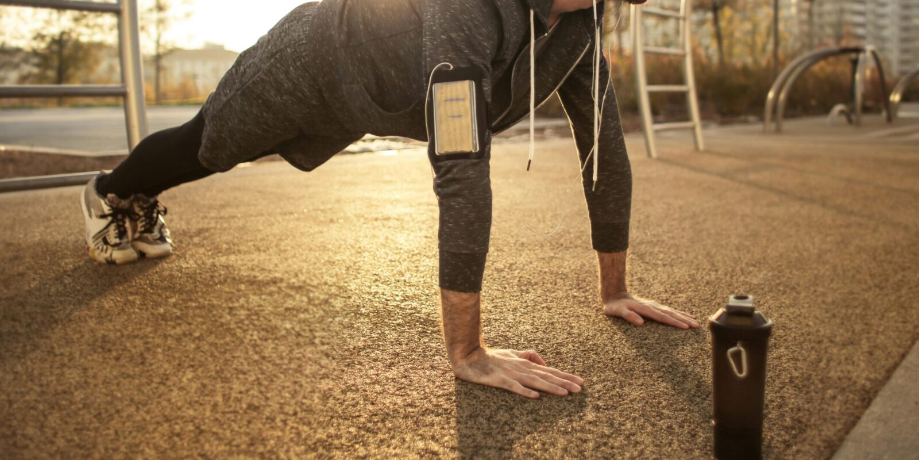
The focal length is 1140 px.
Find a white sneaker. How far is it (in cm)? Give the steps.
Location: (108, 226)
Edges: (93, 177), (119, 263)
Size in pixels = √((119 - 93)² + (263 - 177)²) = 90 px
Real size ≈ 20.3 cm
Distance = focal length · real size / size in pixels = 1140 · 20.3 / 90 = 257.1 cm
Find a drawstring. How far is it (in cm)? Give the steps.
Location: (532, 88)
Edges: (528, 169), (532, 9)
Size in pixels = √((532 - 528)² + (169 - 9)²) = 160 px
Real size ≈ 26.9 cm
Distance = focal length · real size / size in pixels = 1140 · 26.9 / 160 = 191.7 cm
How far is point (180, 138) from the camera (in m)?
2.391
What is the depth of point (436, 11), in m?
1.848
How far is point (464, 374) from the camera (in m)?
1.921
